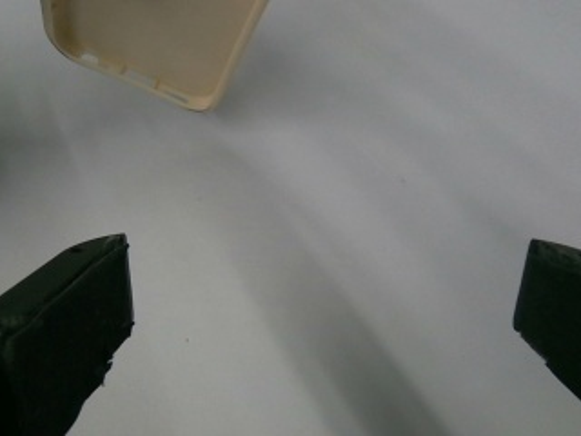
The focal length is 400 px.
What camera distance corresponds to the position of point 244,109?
0.23 metres

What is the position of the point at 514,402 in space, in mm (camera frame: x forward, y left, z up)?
(146, -82, -68)

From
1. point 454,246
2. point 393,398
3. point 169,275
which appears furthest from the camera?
point 169,275

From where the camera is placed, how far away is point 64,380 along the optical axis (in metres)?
0.06

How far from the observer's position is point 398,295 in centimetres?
17.1

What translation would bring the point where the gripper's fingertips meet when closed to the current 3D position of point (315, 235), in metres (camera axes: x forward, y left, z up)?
(0.078, -0.005, -0.002)

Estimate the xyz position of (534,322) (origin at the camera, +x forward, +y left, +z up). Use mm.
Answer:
(83, -51, -22)

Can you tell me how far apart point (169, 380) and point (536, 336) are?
0.15 metres

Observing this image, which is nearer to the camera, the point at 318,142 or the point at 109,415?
the point at 109,415

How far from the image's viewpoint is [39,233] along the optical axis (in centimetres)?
22.7

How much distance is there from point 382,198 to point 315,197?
33mm

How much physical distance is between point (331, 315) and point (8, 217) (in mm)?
207

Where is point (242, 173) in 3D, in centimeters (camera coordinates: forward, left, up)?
(21.5, 2.6, 2.4)

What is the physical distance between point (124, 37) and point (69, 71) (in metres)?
0.14

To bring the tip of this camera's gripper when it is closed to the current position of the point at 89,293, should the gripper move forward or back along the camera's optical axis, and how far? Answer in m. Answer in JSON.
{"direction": "back", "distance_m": 0.042}

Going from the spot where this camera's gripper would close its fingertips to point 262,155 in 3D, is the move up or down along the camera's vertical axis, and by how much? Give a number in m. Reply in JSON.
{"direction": "up", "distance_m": 0.041}

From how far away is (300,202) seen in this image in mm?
200

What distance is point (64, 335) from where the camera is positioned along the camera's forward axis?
64mm

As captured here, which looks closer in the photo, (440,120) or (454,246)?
(454,246)

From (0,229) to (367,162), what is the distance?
0.22m

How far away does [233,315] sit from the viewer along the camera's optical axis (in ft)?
0.60

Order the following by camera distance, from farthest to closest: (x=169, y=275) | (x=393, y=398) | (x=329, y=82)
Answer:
(x=329, y=82), (x=169, y=275), (x=393, y=398)

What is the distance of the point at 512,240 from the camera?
0.561ft

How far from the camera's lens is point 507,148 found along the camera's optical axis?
19.0 centimetres

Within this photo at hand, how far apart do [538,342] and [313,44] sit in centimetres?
21.5

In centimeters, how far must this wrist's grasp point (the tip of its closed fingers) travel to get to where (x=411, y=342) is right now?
7.9

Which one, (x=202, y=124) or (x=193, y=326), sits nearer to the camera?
(x=193, y=326)
